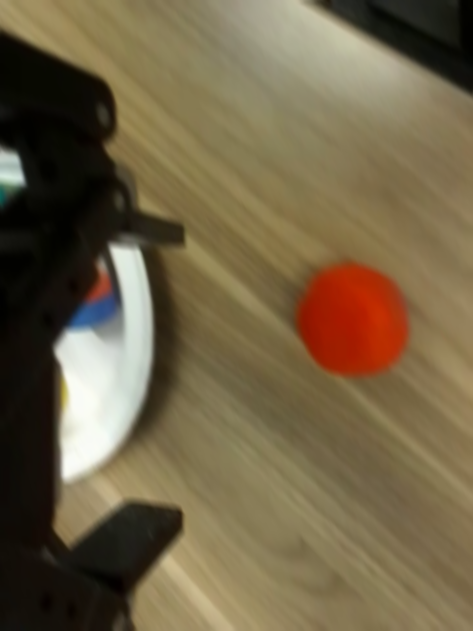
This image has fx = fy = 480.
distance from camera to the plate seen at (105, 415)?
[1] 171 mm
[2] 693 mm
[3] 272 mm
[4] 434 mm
[3]

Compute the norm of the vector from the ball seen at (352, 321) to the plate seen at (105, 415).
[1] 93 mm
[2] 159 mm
[2]

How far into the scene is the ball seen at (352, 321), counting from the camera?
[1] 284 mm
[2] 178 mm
[2]

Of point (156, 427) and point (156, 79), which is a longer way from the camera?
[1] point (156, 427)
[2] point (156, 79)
[1]

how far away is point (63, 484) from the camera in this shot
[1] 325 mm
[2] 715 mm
[1]

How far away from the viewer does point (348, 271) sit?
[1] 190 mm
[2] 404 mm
[1]

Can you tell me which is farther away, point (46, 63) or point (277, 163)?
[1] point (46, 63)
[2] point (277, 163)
[2]

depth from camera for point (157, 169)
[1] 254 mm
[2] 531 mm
[1]

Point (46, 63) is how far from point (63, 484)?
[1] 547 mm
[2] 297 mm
[2]

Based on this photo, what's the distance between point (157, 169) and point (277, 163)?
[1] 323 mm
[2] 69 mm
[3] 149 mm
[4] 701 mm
[2]

